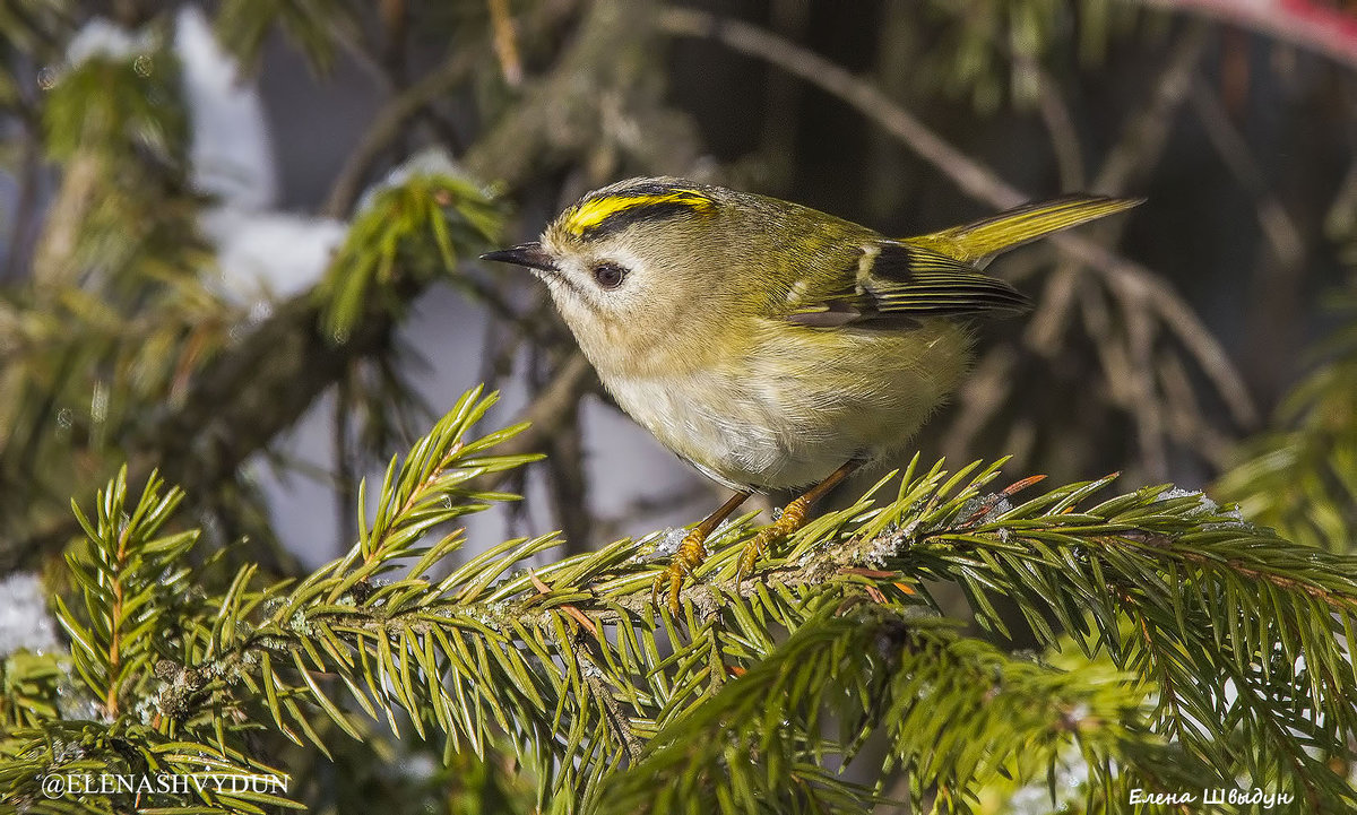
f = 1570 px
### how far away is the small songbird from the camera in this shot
About 200 mm.

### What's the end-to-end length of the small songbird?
About 86 mm.

